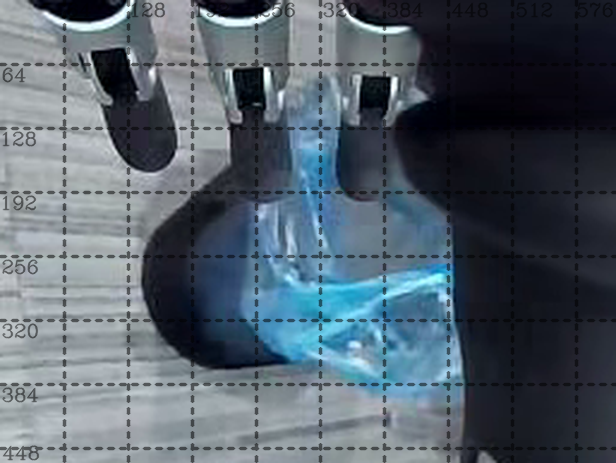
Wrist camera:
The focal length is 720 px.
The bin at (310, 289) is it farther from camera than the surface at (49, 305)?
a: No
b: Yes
a
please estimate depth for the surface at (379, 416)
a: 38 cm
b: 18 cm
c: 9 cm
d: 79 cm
d
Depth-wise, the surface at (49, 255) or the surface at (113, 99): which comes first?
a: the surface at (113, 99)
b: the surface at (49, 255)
a
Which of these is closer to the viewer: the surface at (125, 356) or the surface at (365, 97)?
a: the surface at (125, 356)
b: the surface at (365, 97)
b
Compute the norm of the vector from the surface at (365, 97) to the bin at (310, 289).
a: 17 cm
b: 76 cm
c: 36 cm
c
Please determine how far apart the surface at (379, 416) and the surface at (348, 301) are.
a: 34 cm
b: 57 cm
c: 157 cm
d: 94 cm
a
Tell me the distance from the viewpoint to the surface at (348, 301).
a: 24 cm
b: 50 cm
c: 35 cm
b
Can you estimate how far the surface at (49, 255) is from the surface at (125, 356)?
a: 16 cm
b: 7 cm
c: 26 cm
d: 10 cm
d
